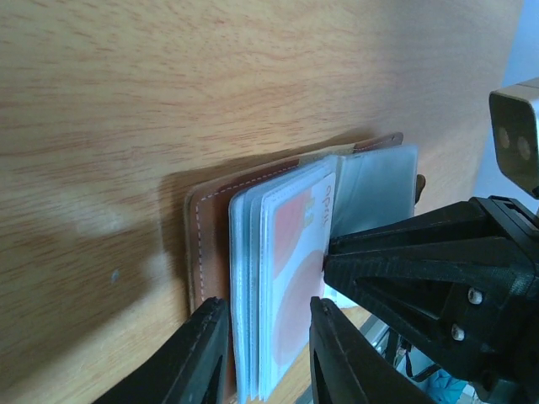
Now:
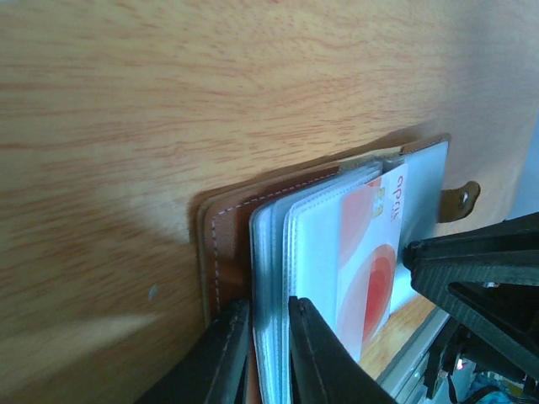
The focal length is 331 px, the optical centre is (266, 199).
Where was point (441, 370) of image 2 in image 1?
[400, 348]
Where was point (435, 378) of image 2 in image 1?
[394, 355]
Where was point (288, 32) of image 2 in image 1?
[234, 47]
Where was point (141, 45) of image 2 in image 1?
[97, 66]
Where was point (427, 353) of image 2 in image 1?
[386, 333]
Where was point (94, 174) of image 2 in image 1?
[59, 176]
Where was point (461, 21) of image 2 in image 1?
[408, 28]
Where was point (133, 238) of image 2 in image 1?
[96, 229]
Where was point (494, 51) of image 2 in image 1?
[444, 54]
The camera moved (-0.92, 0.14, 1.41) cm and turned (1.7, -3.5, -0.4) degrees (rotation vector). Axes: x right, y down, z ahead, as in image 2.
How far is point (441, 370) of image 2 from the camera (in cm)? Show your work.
Match in image 1: (400, 348)
Lens distortion: small
With the camera's turn undone = (400, 348) rotated by (-1.7, 3.5, 0.4) degrees = (425, 365)
Shift in x = 425 − 441 = -16 px
Pixels from centre = 425 − 266 = 159 px
Depth = (focal length × move right − pixels from centre × move ahead) ÷ shift = (331 × (-0.92) − 159 × 1.41) ÷ (-16) = (-304.52 − 224.19) ÷ (-16) = -528.71 ÷ (-16) = 33.0 cm
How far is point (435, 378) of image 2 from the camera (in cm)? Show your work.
Match in image 1: (394, 355)
Lens distortion: small
With the camera's turn undone = (394, 355) rotated by (-1.7, 3.5, 0.4) degrees = (419, 372)
Shift in x = 419 − 435 = -16 px
Pixels from centre = 419 − 266 = 153 px
Depth = (focal length × move right − pixels from centre × move ahead) ÷ shift = (331 × (-0.92) − 153 × 1.41) ÷ (-16) = (-304.52 − 215.73) ÷ (-16) = -520.25 ÷ (-16) = 32.5 cm
